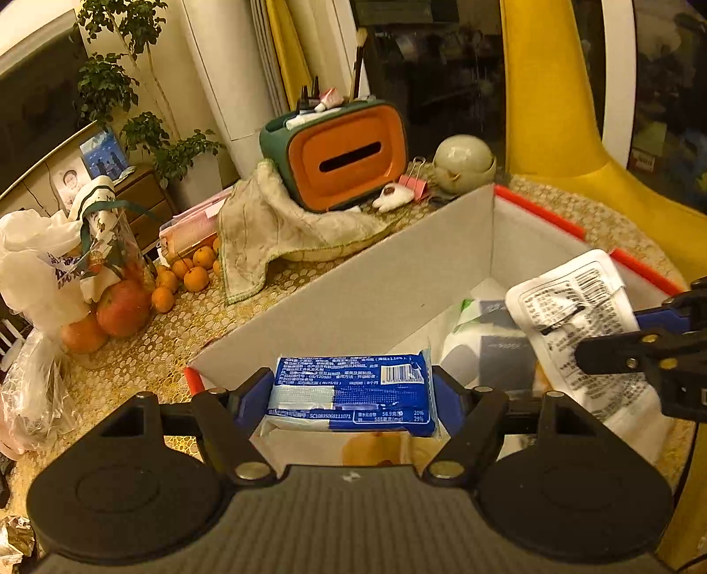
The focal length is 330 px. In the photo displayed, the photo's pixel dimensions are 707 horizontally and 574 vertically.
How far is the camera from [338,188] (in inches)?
17.77

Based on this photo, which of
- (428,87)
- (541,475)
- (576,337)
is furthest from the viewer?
(428,87)

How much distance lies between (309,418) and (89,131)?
6.023 ft

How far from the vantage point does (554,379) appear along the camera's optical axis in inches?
5.84

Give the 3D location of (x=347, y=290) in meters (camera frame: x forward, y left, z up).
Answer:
(0.226, 0.002, 0.002)

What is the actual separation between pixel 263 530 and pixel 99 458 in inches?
1.66

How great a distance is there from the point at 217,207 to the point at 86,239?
207mm

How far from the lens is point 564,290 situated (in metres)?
0.152

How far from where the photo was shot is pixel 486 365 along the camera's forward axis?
0.220 m

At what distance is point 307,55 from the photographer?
47.03 inches

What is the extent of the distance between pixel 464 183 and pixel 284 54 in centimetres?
119.8

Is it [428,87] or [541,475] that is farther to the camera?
[428,87]

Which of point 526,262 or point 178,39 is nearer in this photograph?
point 526,262

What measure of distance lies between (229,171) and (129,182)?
0.535m

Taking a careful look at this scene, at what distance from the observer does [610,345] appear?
11.2 cm

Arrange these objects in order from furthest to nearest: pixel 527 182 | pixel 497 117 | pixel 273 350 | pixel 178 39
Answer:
1. pixel 497 117
2. pixel 178 39
3. pixel 527 182
4. pixel 273 350

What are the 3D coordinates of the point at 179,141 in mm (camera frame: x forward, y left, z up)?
(1297, 807, 719)

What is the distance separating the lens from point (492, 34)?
194.7 centimetres

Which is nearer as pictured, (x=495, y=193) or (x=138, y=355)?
(x=495, y=193)

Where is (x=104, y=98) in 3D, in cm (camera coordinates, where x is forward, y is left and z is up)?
(93.0, 105.1, 83.9)

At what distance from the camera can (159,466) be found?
0.175ft

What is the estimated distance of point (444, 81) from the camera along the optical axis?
1.995m

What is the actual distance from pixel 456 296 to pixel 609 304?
0.575 ft
